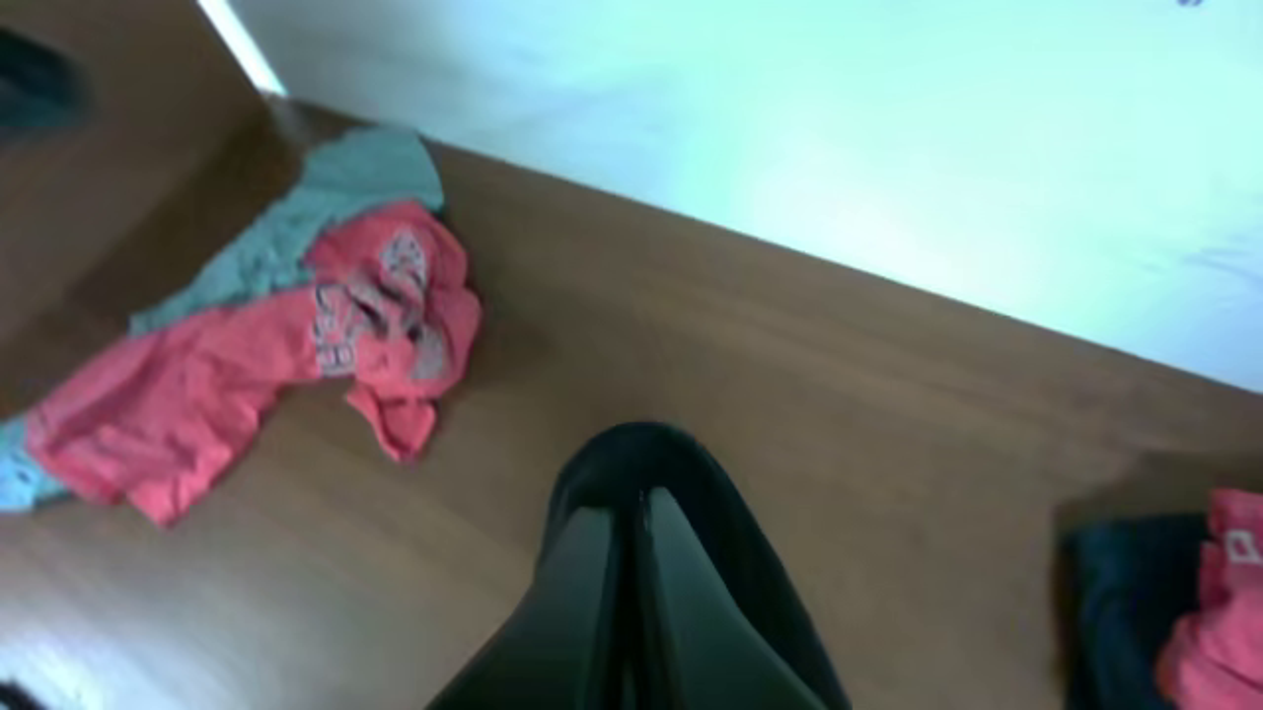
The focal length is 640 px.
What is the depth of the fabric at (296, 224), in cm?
79.6
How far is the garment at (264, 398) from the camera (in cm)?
62.7
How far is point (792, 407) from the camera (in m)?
0.633
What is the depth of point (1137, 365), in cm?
61.6
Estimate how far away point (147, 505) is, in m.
0.643
